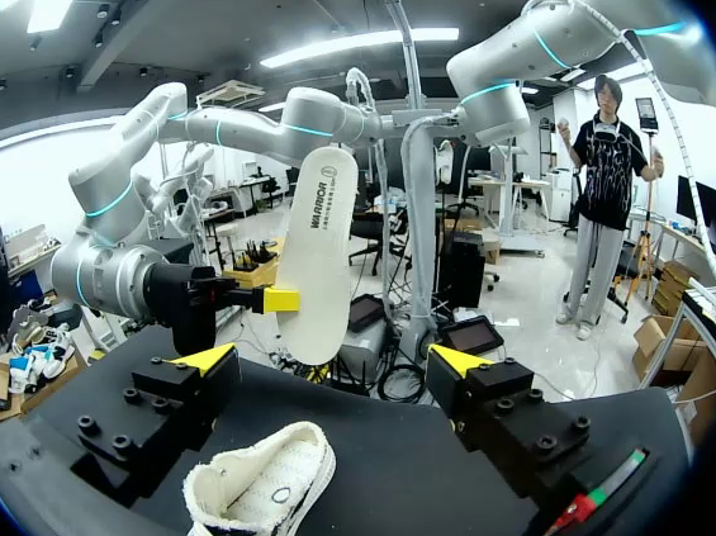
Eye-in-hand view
- Determine whether the insole located at (313,264) is wider than 16 centimetres.
= No.
- Estimate depth: the shoe located at (283,466). Measure in cm.
= 24.1
- Estimate how far the insole located at (313,264) lies from the shoe located at (283,466) in the physical scene. Measure in cm.
= 25.1
